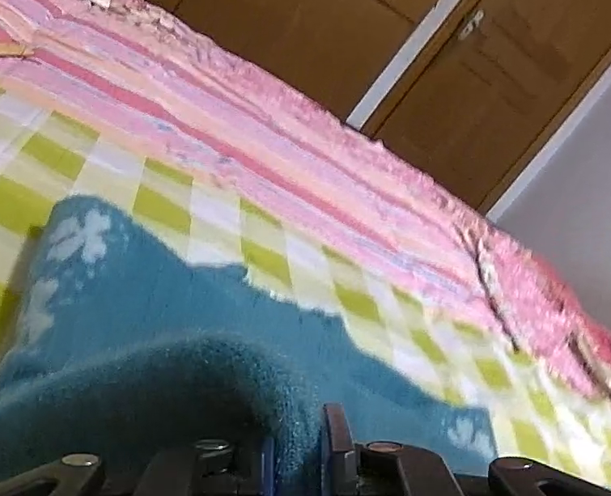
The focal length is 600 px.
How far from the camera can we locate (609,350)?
1276mm

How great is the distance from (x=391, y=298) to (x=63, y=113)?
428 millimetres

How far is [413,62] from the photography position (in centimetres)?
287.5

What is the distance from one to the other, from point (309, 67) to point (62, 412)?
91.47 inches

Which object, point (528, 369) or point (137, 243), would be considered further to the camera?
point (528, 369)

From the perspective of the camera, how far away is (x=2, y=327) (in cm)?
31.0

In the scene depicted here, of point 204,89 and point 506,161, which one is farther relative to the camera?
point 506,161

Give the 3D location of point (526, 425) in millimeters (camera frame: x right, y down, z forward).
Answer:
(251, 198, 630)

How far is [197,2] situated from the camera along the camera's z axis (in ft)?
7.024

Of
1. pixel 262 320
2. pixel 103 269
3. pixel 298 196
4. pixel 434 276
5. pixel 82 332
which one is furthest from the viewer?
pixel 434 276

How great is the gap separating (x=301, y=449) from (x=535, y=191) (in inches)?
132.49

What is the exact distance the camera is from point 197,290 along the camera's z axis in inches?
15.11

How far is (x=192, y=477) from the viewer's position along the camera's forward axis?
89 millimetres

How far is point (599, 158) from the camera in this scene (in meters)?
2.855

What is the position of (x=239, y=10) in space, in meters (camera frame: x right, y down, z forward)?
(-0.248, -0.914, 2.179)

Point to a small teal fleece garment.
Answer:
(165, 329)

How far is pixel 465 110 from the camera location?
9.967 ft

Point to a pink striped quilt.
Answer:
[230, 103]

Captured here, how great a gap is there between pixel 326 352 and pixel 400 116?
269.2 centimetres
